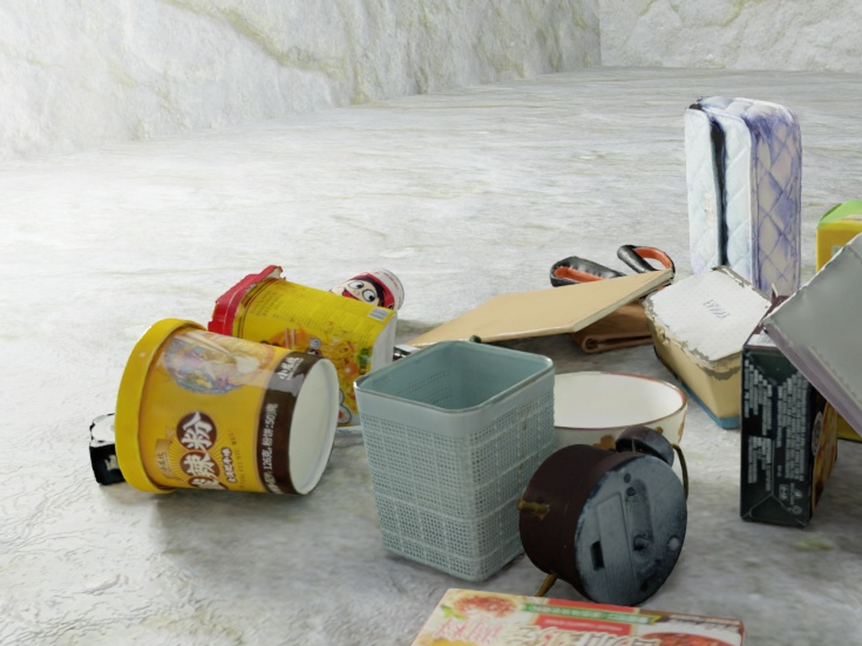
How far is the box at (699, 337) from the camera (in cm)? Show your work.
Edges: (724, 265), (723, 427)
Real size ~ 12.5 cm
Size in the image = sqrt((724 - 723)**2 + (427 - 265)**2) = 162 px
Focal length ~ 1080 px
Depth = focal length * real size / size in the image = 1080 * 12.5 / 162 = 83.3 cm
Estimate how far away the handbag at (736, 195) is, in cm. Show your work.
Edges: (763, 101), (763, 293)
Real size ~ 18.4 cm
Size in the image = 293 - 101 = 192 px
Depth = focal length * real size / size in the image = 1080 * 18.4 / 192 = 103.5 cm
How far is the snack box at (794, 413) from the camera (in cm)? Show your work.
Edges: (759, 324), (754, 522)
Real size ~ 12.5 cm
Size in the image = sqrt((759 - 754)**2 + (522 - 324)**2) = 198 px
Depth = focal length * real size / size in the image = 1080 * 12.5 / 198 = 68.2 cm
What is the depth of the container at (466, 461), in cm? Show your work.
Edges: (457, 340), (458, 579)
Real size ~ 14.0 cm
Size in the image = sqrt((458 - 457)**2 + (579 - 340)**2) = 239 px
Depth = focal length * real size / size in the image = 1080 * 14.0 / 239 = 63.3 cm
